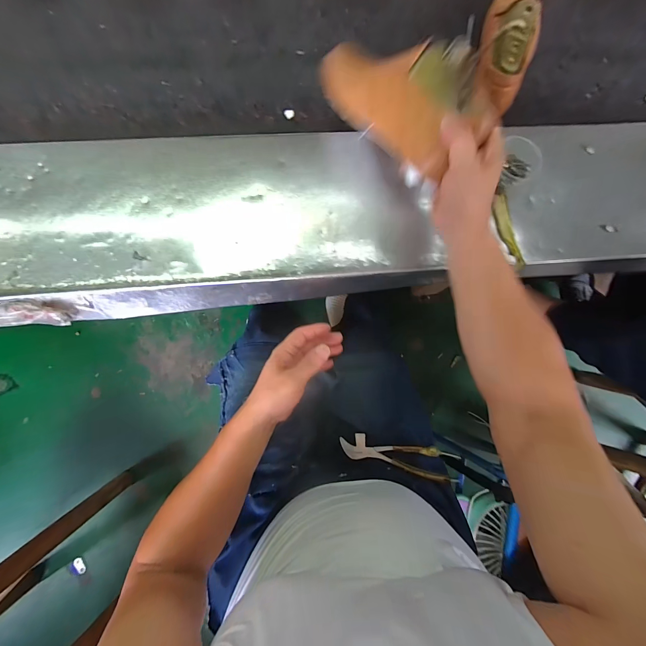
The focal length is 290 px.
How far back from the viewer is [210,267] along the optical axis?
39.8 centimetres

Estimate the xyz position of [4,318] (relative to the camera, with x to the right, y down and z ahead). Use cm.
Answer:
(-43.4, -0.7, 40.1)

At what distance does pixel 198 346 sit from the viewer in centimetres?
105.3

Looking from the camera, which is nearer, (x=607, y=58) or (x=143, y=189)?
(x=143, y=189)

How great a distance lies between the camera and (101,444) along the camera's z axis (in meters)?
1.036

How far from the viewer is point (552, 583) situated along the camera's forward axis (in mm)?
230

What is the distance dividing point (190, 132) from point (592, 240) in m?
0.655

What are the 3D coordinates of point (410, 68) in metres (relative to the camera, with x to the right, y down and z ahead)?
(0.096, -0.281, 0.324)

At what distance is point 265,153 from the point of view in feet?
1.393

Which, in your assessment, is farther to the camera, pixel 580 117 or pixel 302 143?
pixel 580 117

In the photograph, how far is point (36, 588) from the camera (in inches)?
35.36

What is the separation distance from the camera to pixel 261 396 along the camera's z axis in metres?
0.348

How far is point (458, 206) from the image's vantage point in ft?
1.055

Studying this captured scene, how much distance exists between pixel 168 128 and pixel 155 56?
0.431ft

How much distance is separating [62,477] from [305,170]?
4.291 ft

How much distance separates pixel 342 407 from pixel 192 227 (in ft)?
1.252

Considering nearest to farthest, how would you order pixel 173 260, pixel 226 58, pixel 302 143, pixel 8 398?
pixel 173 260 → pixel 302 143 → pixel 226 58 → pixel 8 398

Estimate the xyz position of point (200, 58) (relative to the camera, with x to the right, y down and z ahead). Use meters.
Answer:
(-0.204, -0.440, 0.489)

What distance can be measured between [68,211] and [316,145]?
0.358 metres

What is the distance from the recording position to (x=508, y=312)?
0.323 metres

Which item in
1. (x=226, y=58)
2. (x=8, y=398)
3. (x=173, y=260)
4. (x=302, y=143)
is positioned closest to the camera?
(x=173, y=260)

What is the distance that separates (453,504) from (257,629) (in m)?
0.386

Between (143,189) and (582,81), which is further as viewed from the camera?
(582,81)
